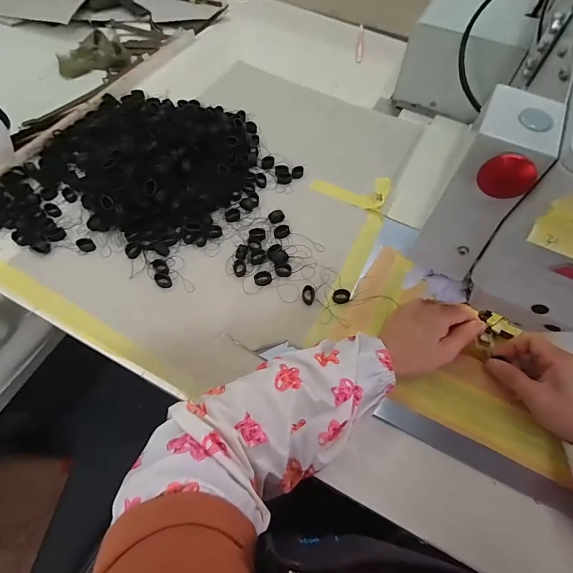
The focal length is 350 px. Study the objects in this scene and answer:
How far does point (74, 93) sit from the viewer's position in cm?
73.9

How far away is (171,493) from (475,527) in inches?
10.71

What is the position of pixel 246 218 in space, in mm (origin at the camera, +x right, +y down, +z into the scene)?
(-55, -92, 471)

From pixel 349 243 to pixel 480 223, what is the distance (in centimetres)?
22.0

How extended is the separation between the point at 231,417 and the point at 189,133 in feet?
1.326

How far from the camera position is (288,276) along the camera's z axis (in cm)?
42.3

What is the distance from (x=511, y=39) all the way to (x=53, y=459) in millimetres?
1447

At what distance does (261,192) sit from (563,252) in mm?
375

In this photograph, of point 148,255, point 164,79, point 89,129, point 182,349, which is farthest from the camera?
point 164,79

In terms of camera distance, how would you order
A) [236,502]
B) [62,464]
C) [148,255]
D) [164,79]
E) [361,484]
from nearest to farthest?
[236,502] → [361,484] → [148,255] → [164,79] → [62,464]

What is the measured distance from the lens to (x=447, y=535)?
300mm

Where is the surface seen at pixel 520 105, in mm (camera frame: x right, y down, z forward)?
(133, -102, 195)

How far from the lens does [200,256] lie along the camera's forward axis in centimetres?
43.7

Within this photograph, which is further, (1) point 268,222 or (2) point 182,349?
(1) point 268,222

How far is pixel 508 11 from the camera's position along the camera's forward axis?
20.54 inches

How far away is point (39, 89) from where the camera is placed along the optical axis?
0.734m

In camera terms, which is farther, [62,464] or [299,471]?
[62,464]

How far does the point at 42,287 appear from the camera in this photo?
409 mm

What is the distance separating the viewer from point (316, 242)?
0.447m

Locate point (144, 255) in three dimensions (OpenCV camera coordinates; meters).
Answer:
(-0.176, -0.038, 0.433)

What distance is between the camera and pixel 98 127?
50.8 cm

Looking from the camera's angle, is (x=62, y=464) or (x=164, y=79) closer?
(x=164, y=79)

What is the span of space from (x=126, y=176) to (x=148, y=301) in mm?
159
